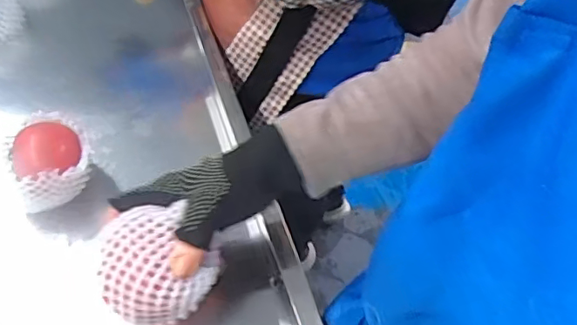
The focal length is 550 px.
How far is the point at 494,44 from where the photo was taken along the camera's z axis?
0.220 meters

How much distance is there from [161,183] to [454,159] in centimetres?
24.6

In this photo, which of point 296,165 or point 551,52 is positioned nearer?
point 551,52

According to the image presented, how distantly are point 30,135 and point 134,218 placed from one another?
0.165 metres

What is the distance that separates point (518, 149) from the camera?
0.713 ft

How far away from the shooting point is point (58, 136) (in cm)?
49.3

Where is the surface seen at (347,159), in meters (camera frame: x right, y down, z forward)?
(0.043, -0.003, 0.425)

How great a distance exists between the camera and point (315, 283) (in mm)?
1405

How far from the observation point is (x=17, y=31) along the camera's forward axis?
2.054 feet

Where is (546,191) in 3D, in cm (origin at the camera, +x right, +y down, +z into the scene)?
(8.9, 0.9, 20.7)

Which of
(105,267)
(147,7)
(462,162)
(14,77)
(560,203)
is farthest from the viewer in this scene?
(147,7)

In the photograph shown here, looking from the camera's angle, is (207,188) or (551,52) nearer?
(551,52)

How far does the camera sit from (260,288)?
61.1 cm

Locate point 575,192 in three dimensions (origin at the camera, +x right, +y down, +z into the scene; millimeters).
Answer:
(94, 9, 198)

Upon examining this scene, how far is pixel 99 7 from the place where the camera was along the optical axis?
2.318ft

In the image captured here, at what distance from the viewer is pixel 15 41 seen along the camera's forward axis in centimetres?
62.8

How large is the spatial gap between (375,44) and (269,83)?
13.5cm

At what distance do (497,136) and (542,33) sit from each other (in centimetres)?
4.1

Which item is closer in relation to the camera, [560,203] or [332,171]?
[560,203]

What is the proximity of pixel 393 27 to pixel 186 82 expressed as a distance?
0.315 metres

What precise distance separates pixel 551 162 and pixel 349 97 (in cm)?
22.8

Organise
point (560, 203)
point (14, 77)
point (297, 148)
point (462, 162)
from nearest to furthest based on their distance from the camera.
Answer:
1. point (560, 203)
2. point (462, 162)
3. point (297, 148)
4. point (14, 77)

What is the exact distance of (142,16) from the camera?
734mm
